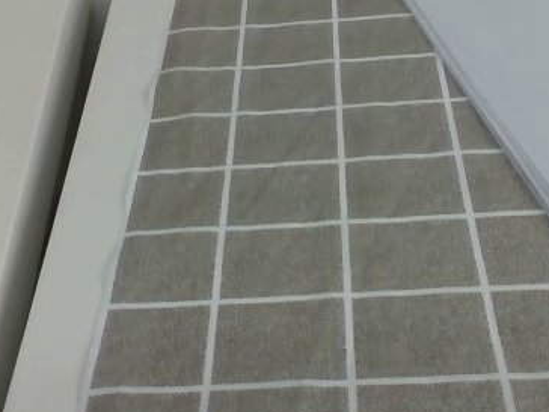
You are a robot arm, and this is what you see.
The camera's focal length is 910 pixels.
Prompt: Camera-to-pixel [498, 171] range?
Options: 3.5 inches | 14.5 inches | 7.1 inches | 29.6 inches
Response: 14.5 inches

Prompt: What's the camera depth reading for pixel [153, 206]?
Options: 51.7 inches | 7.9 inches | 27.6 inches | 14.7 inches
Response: 14.7 inches

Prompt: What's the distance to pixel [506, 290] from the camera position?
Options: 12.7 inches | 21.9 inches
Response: 12.7 inches

